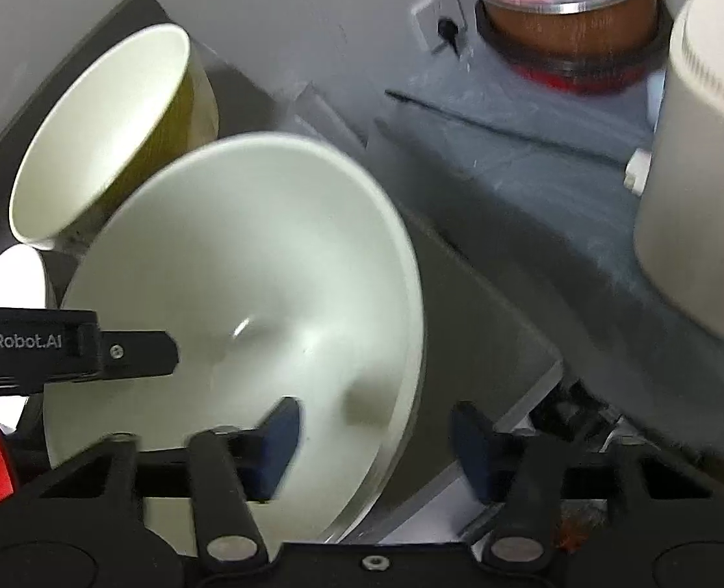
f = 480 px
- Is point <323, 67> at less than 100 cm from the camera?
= yes
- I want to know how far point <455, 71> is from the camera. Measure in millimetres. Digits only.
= 539
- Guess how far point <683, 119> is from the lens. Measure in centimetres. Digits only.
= 21.5
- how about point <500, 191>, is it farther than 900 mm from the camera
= no
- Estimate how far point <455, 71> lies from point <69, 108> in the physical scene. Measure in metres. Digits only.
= 0.445
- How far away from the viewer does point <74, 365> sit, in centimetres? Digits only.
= 10.8
